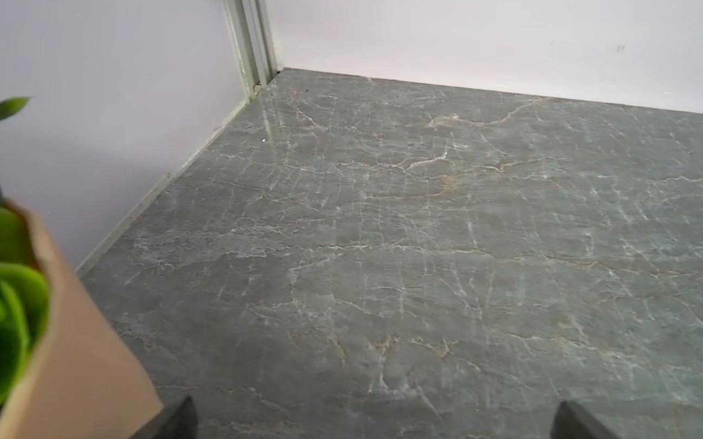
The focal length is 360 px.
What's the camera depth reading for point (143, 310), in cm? 22.7
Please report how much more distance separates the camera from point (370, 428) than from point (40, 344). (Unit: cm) 9.5
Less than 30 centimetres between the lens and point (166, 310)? yes
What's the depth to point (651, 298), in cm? 20.8
